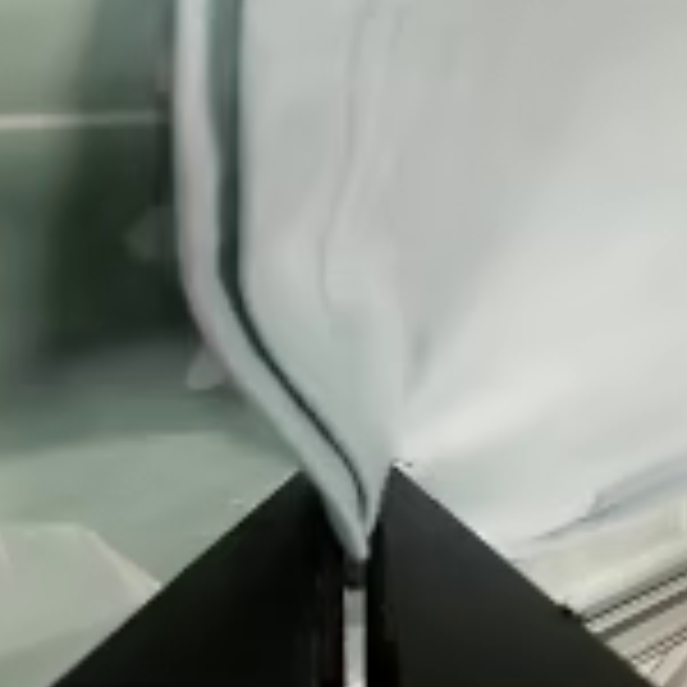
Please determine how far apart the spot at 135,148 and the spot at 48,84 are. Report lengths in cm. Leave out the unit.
1.4

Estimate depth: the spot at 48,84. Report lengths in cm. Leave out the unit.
11.7

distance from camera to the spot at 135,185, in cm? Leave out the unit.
13.2

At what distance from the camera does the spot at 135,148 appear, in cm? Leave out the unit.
12.8

